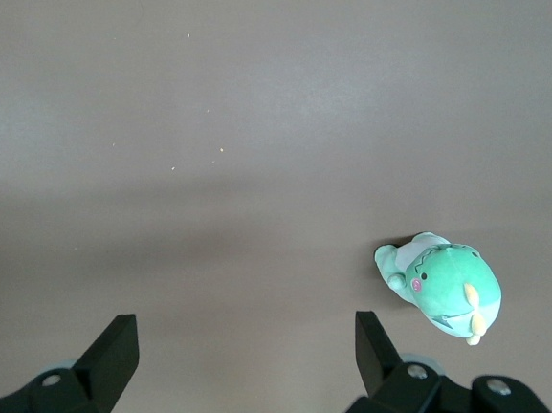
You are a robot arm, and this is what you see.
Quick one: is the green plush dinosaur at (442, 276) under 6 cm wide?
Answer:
no
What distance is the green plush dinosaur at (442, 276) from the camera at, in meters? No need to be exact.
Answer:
The green plush dinosaur at (442, 276) sits about 0.44 m away.
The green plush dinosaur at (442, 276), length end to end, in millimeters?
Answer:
Roughly 153 mm.
